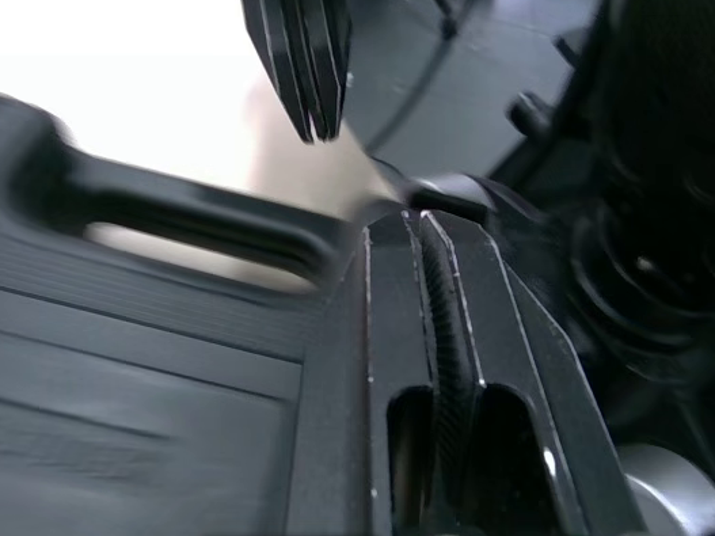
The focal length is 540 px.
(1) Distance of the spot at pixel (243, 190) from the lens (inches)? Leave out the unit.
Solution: 9.0
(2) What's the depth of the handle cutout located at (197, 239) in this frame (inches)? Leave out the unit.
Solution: 7.7
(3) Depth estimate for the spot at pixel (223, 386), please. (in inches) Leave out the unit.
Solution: 6.3
